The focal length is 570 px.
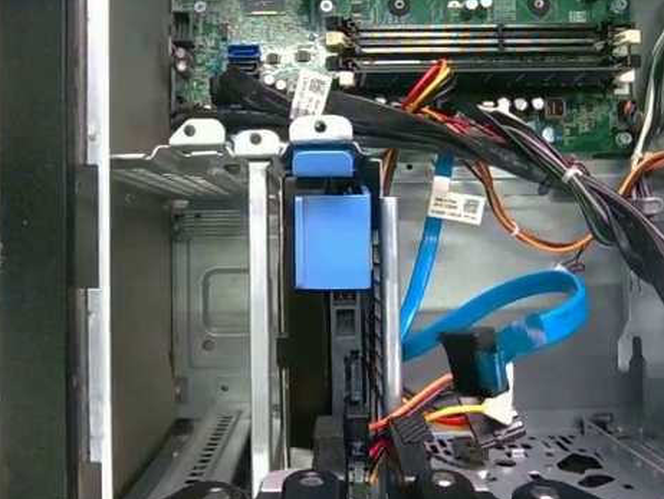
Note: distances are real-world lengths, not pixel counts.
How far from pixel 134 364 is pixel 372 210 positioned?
0.126m

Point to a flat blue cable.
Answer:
(559, 321)

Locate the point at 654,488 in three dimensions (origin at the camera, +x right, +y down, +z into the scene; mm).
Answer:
(133, 98, 238)

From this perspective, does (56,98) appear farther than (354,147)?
No

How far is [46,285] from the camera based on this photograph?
14.0 cm

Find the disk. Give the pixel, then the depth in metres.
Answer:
(332, 348), 0.165 metres

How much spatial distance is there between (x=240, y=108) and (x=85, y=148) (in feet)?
0.369

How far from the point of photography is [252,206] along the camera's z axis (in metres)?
0.161

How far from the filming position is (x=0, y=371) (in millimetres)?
140

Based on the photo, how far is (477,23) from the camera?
0.294 metres

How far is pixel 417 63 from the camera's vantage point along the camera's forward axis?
0.949ft

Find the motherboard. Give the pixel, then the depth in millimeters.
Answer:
(447, 2), 299 millimeters

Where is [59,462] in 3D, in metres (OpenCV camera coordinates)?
(-0.067, 0.052, 0.141)

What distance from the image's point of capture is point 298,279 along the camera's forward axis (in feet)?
0.522

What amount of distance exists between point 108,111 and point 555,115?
0.759 feet

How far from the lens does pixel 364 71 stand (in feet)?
0.894

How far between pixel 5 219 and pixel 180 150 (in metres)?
0.049

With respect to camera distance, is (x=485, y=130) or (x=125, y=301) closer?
(x=125, y=301)

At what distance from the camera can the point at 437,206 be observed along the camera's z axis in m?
0.260

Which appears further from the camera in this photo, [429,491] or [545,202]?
[545,202]
